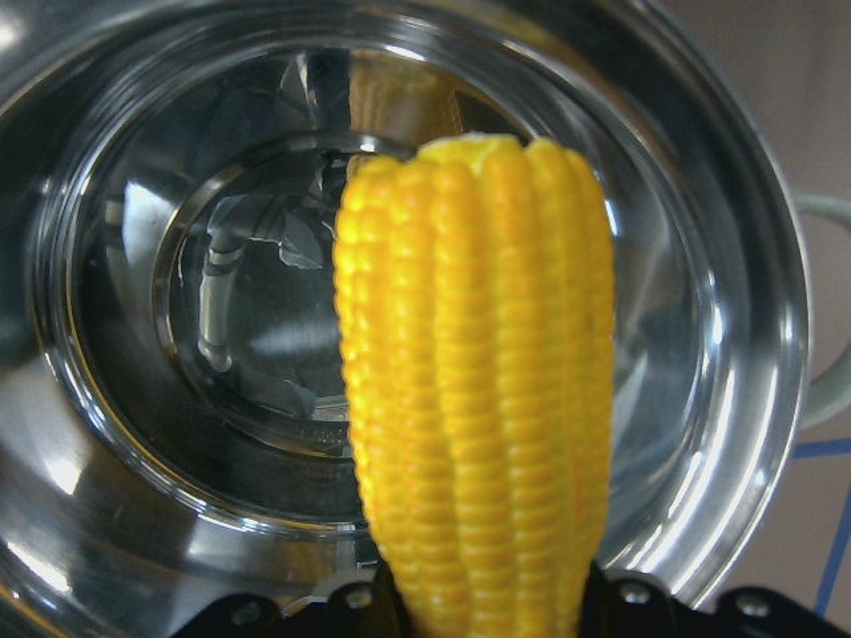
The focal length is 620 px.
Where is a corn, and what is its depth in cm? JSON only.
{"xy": [474, 279], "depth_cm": 9.1}
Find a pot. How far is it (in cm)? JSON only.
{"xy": [181, 138], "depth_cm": 18.4}
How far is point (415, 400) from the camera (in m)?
0.096
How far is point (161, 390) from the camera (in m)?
0.229
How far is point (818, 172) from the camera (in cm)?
27.6
